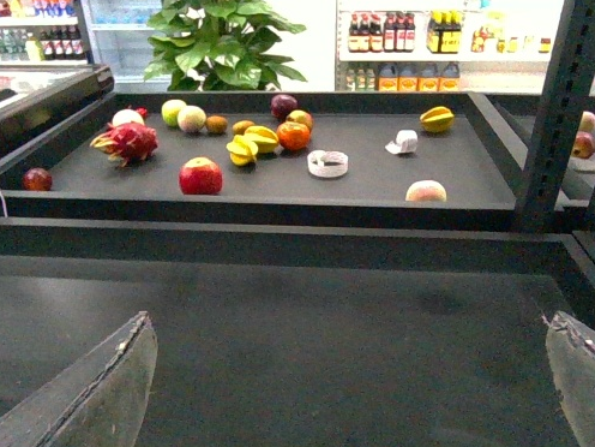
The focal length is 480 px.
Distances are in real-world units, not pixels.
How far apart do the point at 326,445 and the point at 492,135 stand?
934 millimetres

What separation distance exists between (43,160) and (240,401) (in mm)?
897

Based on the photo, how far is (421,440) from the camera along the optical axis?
55.3 cm

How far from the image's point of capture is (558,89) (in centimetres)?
68.0

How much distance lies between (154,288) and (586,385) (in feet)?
2.529

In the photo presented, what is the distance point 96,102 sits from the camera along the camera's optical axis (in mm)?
1467

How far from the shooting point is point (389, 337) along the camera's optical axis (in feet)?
2.274

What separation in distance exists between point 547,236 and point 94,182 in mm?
988

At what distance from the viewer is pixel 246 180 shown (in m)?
1.146

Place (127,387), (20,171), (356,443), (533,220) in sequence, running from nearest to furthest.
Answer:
1. (127,387)
2. (356,443)
3. (533,220)
4. (20,171)

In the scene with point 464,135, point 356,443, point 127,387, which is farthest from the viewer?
point 464,135

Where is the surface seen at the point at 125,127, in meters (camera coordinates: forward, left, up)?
(1.229, 0.444, 0.247)

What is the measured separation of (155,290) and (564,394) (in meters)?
0.761

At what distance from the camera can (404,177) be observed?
1.134 meters

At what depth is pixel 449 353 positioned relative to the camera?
664mm

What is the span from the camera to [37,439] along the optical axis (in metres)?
0.066

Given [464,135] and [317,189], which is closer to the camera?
[317,189]

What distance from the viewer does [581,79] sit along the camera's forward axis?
0.667 metres

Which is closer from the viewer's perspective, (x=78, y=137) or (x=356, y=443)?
(x=356, y=443)

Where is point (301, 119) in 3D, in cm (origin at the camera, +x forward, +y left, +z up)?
(133.3, -1.2, 29.1)

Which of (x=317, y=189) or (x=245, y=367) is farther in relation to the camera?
(x=317, y=189)

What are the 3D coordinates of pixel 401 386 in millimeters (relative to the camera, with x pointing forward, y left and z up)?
(621, -135, -211)

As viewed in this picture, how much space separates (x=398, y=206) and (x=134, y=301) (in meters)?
0.486
